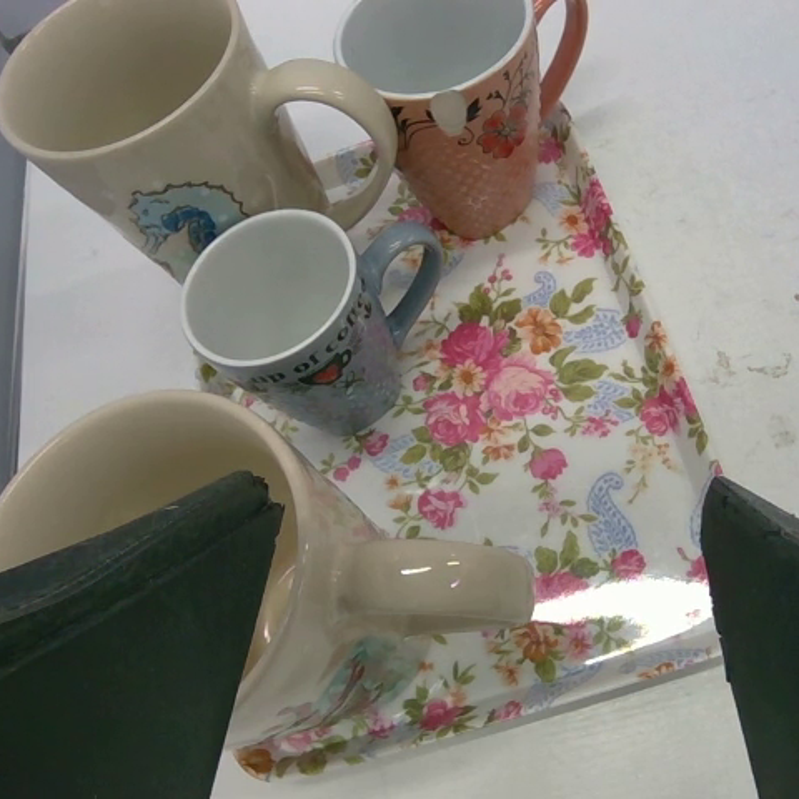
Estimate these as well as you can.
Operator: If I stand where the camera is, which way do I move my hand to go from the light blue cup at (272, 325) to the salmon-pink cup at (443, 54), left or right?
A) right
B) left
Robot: A) right
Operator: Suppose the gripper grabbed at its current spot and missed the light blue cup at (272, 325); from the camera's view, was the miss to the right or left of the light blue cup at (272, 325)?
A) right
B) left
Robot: A) right
